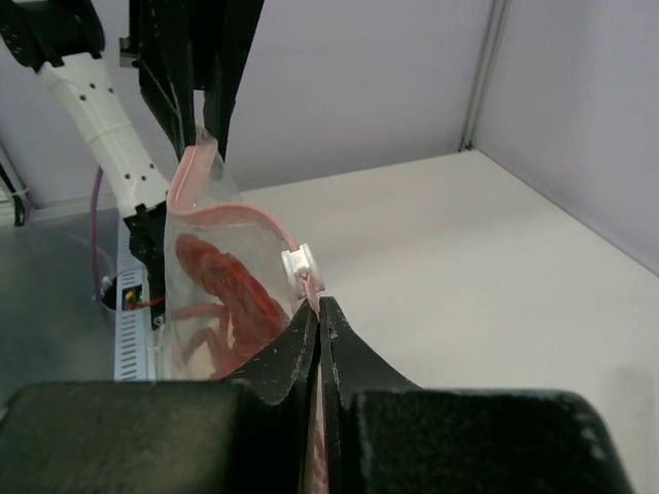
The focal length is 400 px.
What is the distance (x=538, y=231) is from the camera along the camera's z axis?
0.76 metres

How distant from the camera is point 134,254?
56.2cm

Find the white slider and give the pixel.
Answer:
(301,266)

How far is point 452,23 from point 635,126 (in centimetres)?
42.3

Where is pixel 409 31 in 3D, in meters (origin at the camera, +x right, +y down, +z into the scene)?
(0.168, -0.461, 0.842)

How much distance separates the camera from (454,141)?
1069 millimetres

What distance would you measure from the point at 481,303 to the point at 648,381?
0.731 ft

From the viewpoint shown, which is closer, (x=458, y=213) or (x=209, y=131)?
(x=209, y=131)

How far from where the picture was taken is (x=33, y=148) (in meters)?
0.73

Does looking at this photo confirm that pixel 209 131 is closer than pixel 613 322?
Yes

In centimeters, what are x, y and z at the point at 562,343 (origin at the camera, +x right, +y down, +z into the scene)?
(32.6, 12.9, 55.8)

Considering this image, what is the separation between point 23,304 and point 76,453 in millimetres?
727

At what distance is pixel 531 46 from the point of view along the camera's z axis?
2.696 feet

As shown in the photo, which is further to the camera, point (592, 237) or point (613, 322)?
point (592, 237)

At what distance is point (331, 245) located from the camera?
718 mm

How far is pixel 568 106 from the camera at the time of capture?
2.542 feet

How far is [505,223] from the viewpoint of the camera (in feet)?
2.54

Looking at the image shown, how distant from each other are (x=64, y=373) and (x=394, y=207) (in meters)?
0.61
